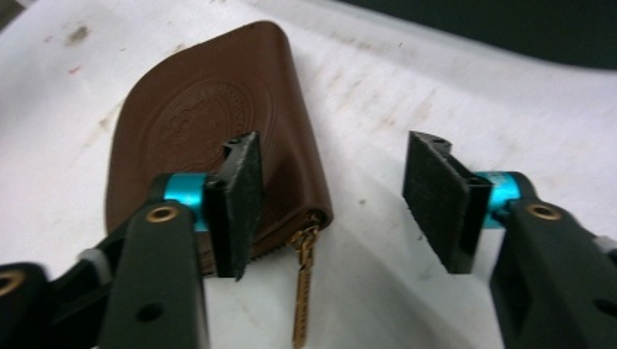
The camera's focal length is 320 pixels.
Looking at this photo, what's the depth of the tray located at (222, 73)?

Not found.

Give a pixel on the pouch, and its distance along the optical axis in centimetres.

(202, 109), 13.2 cm

